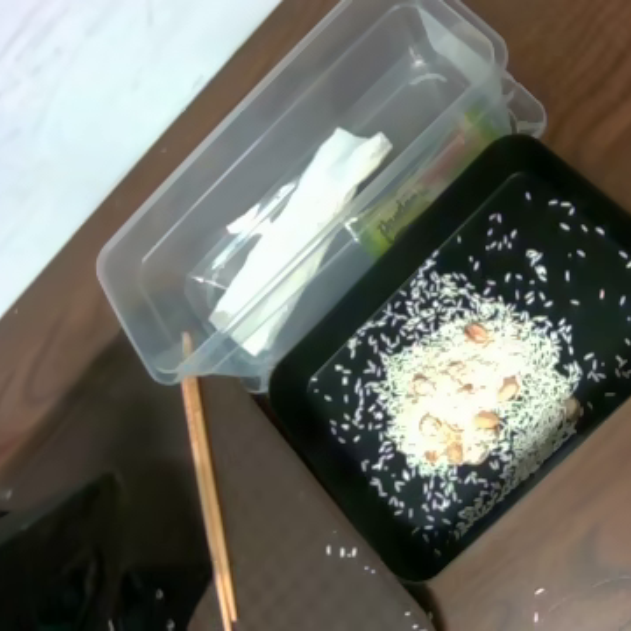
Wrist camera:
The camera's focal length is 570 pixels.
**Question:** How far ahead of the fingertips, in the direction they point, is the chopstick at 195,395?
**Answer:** About 344 millimeters along the axis.

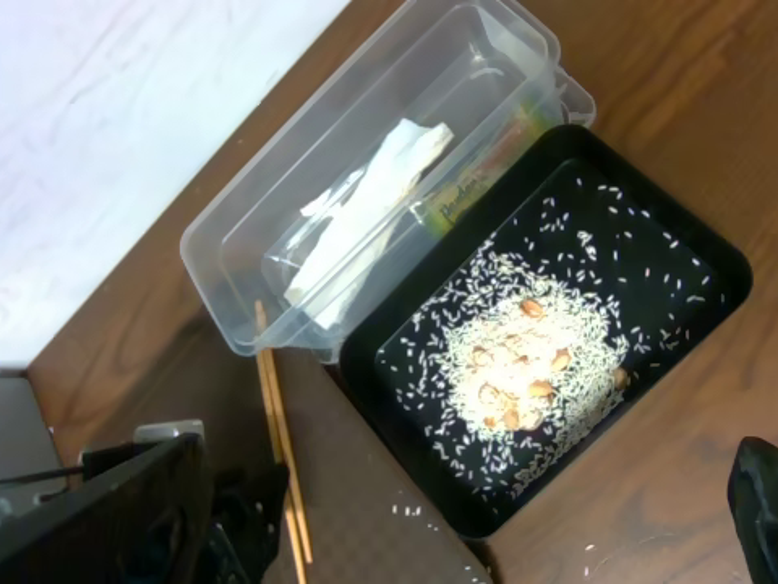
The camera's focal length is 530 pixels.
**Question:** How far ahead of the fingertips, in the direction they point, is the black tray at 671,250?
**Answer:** About 293 millimeters along the axis.

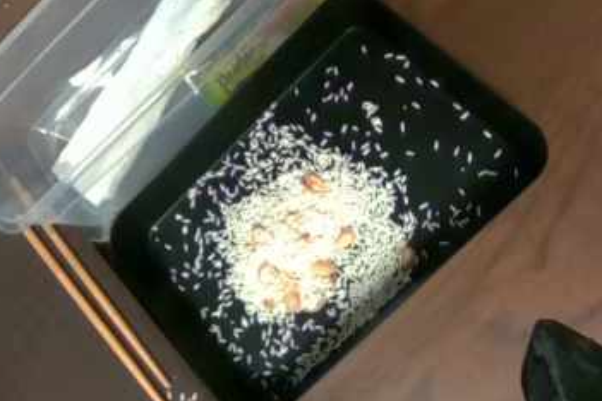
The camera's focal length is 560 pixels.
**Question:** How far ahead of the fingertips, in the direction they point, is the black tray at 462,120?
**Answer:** About 294 millimeters along the axis.

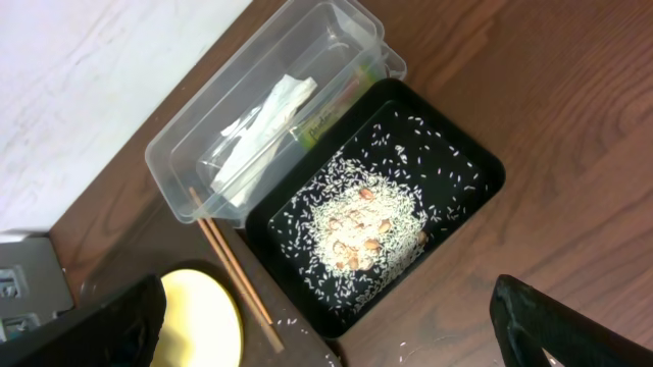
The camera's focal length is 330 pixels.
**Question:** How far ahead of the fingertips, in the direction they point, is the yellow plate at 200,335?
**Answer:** About 257 millimeters along the axis.

